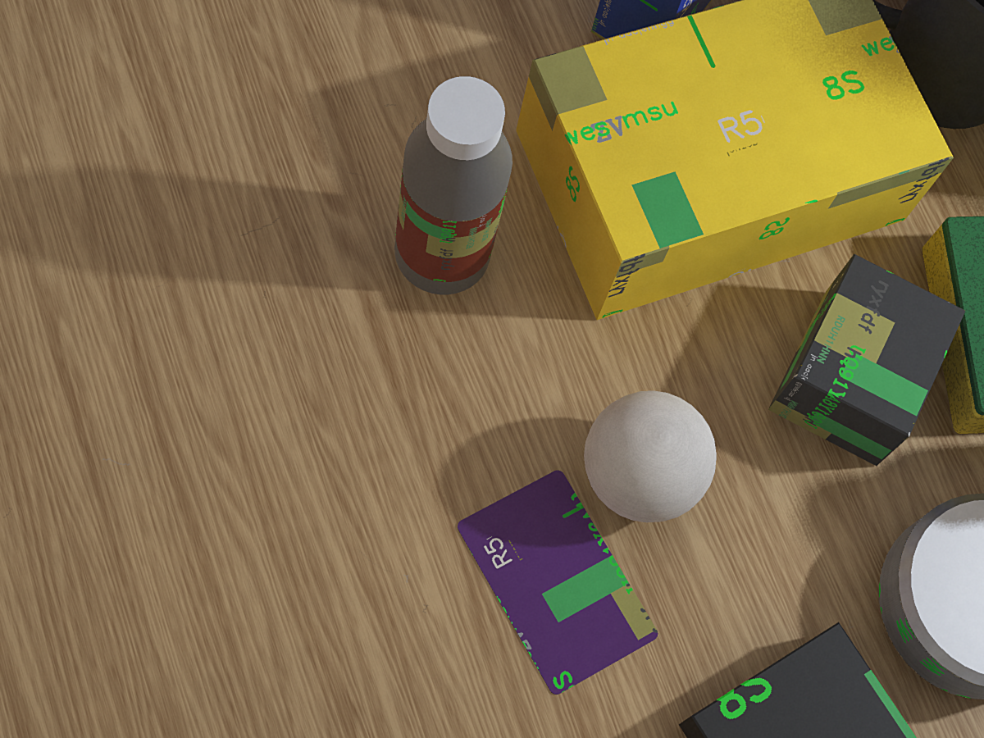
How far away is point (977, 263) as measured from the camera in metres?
0.748

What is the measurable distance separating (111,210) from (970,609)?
0.419 m

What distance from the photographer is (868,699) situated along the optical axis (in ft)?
2.232

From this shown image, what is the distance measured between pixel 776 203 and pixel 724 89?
2.32 inches

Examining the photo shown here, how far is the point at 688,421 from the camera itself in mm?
687

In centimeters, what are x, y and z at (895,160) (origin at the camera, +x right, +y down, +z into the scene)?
(17.8, -9.2, 72.4)

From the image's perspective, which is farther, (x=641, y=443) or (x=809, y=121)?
(x=809, y=121)

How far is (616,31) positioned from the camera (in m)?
0.794

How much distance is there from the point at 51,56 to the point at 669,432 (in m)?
0.345

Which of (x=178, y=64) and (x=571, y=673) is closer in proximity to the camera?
(x=571, y=673)

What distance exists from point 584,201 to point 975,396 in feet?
0.639

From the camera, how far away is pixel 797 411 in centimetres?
73.5

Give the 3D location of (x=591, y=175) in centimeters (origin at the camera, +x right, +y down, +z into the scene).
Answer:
(4.3, -8.3, 70.6)

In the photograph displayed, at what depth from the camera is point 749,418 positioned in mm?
747

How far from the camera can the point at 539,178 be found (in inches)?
30.37

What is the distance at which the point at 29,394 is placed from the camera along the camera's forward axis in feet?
2.353

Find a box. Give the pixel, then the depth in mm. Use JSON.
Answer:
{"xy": [867, 361], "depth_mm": 713}

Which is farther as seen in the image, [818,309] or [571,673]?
[818,309]
